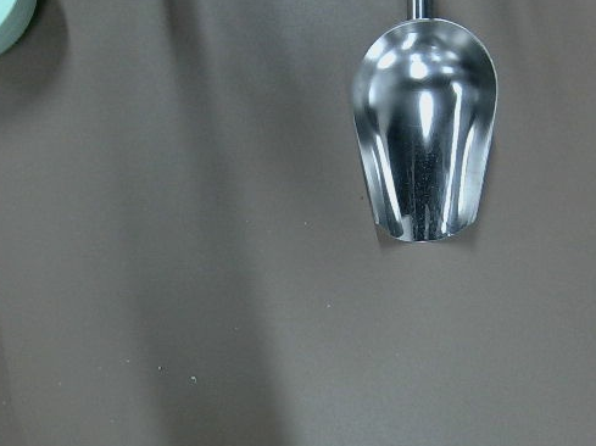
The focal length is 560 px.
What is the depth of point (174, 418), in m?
0.42
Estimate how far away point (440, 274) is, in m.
0.41
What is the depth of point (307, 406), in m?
0.41
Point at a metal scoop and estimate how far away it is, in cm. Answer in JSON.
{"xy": [424, 85], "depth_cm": 38.1}
